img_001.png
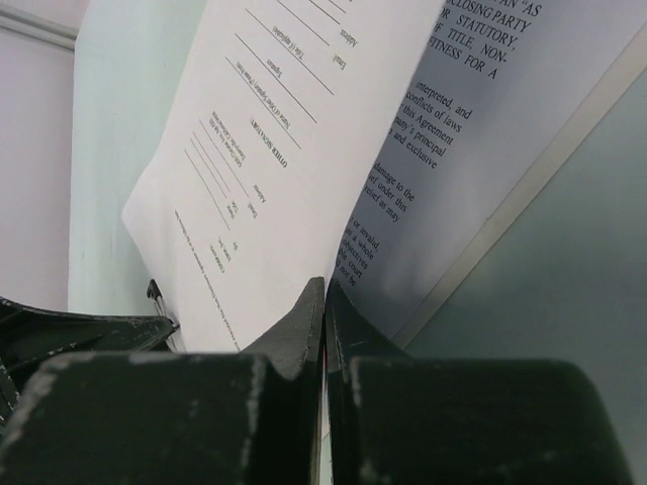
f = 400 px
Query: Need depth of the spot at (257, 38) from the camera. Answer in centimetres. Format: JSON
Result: {"result_cm": 22.2}
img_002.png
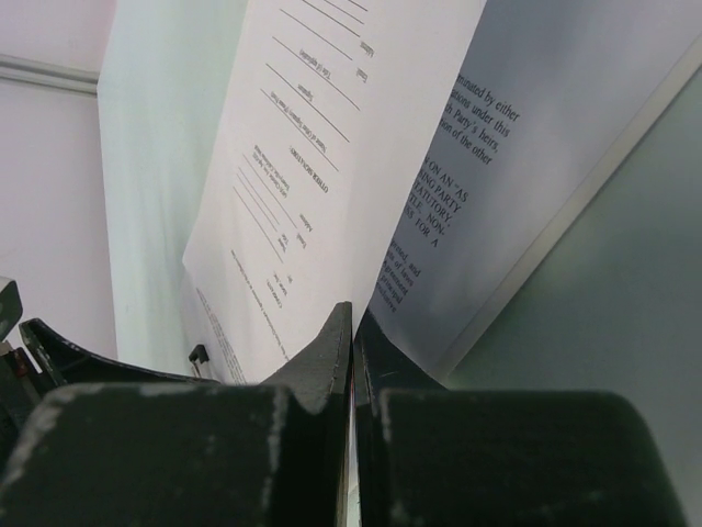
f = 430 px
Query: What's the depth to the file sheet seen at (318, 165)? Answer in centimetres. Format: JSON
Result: {"result_cm": 18.5}
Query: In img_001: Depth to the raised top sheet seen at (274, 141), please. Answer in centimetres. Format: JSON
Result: {"result_cm": 20.2}
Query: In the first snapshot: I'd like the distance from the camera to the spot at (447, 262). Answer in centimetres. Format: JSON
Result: {"result_cm": 13.0}
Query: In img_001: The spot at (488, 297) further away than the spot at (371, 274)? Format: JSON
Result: {"result": false}
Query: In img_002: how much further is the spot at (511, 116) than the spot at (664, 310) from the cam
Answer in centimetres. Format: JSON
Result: {"result_cm": 3.0}
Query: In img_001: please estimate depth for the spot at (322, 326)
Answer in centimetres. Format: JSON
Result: {"result_cm": 10.4}
